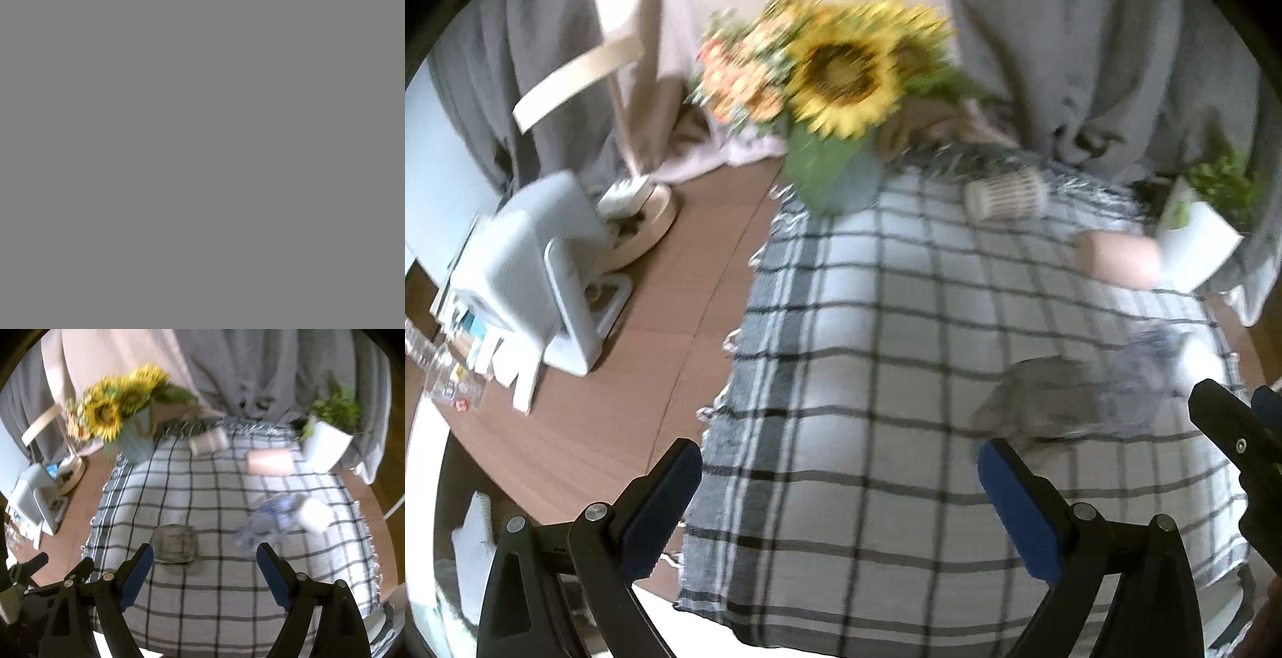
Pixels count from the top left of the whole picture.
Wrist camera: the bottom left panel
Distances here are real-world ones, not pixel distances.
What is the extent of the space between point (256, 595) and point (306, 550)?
0.131 meters

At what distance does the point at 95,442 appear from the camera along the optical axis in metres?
0.513

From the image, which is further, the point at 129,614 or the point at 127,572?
the point at 129,614

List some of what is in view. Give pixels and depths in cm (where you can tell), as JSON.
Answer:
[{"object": "checked cloth", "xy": [220, 606], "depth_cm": 21.0}, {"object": "grey cup", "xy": [174, 544]}]

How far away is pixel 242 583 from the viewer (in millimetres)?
229

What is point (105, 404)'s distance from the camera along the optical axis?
204 mm

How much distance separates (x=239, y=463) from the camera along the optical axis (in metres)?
0.392

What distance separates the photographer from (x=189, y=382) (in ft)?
1.316

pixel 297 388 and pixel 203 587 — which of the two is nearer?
pixel 203 587

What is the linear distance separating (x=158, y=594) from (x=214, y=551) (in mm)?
125

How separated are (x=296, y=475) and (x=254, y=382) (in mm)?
300

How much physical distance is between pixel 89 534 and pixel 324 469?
660 millimetres

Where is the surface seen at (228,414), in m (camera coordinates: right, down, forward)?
(0.081, -0.307, 0.474)

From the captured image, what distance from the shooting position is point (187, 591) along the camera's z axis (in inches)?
8.99

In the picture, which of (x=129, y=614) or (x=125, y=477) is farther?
(x=125, y=477)

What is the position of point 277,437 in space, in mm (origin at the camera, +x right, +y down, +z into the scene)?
(244, -219, 451)

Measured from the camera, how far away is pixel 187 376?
38.1cm

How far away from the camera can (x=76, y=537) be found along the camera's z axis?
0.978 feet
